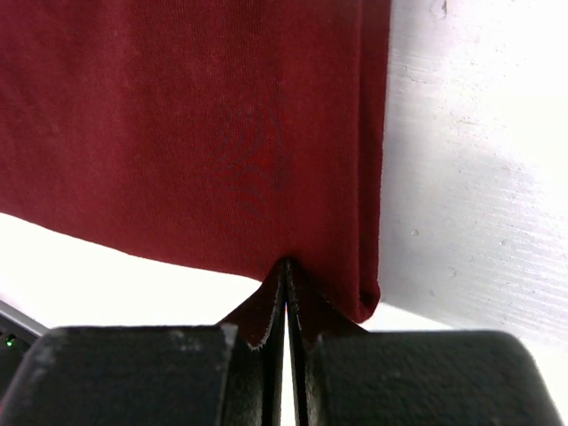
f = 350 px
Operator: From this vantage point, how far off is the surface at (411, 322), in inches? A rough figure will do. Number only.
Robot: 5
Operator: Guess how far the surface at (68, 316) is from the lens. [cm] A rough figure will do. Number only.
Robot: 32
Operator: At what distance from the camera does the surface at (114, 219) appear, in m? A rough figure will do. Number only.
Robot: 0.18
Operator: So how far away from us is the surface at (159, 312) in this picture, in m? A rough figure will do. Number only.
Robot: 0.23
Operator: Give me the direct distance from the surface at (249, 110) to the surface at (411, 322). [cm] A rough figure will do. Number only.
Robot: 10
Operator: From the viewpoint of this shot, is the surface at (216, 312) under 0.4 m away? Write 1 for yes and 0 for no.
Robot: 1
